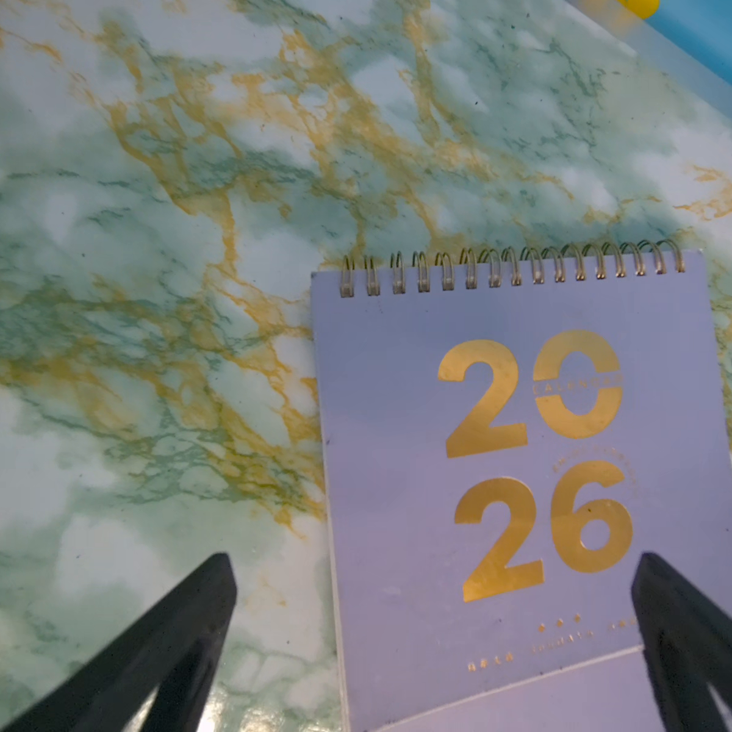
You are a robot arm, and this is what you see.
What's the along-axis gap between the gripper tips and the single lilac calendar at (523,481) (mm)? 51 millimeters
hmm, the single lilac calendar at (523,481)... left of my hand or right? right
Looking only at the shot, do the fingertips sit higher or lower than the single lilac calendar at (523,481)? lower
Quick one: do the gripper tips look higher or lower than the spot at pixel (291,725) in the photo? higher
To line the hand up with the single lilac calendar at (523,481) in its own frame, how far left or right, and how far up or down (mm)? 36 millimeters right, 22 millimeters down
